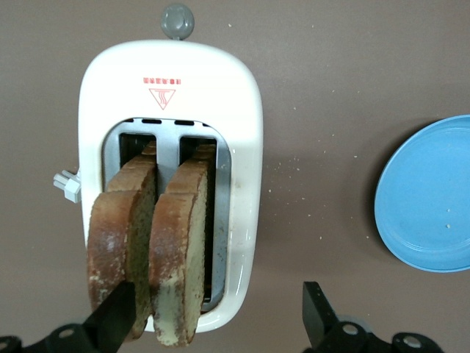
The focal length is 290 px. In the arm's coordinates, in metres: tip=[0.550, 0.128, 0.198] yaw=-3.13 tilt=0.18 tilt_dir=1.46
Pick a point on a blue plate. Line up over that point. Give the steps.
Blue plate: pixel (423, 189)
Spot straight below the gripper: (224, 248)
Error right in the picture ≈ 0.242 m
Error up in the picture ≈ -0.008 m (measured in the arm's xy plane; from this camera angle, the point appears above the landing spot)
Picture right, in the arm's axes = (cos(yaw), sin(yaw)) = (cos(-3.13), sin(-3.13)) = (-1.000, -0.012)
Picture up, in the arm's axes = (-sin(yaw), cos(yaw)) = (0.012, -1.000)
Move = error right × picture right + error up × picture up = 0.242 × (-1.000, -0.012) + (-0.008) × (0.012, -1.000) = (-0.242, 0.005) m
Target = tip + move = (0.550, 0.128) + (-0.242, 0.005) = (0.308, 0.133) m
Length of the move = √((-0.242)² + 0.005²) = 0.242 m
Lined up before the move (within 0.02 m)? 0.242 ≥ 0.02, so no
